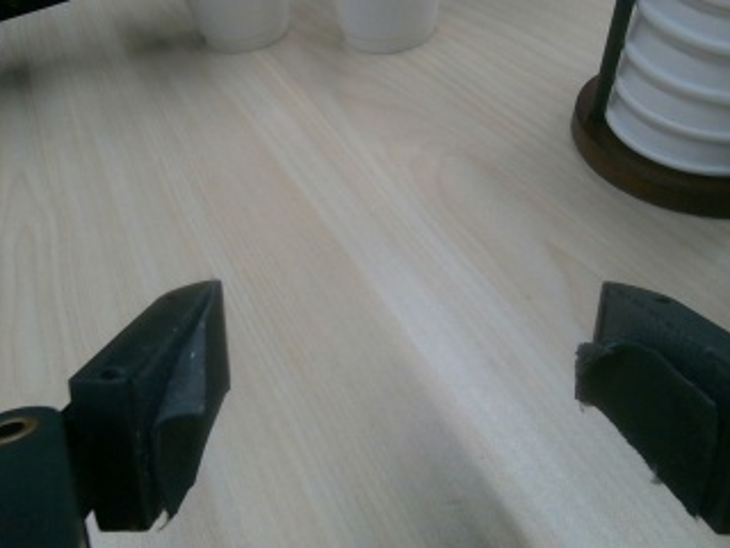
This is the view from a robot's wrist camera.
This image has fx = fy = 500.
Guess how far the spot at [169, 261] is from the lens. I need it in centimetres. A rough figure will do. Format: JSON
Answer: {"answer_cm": 21}
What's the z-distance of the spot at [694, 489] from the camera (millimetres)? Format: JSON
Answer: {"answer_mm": 71}
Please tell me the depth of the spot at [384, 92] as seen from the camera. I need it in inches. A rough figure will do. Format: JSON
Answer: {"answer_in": 11}
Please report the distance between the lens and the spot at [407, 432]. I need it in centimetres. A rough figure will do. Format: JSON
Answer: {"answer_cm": 16}
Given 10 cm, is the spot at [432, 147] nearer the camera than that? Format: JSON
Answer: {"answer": false}
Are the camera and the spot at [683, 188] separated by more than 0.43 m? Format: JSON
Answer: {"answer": false}
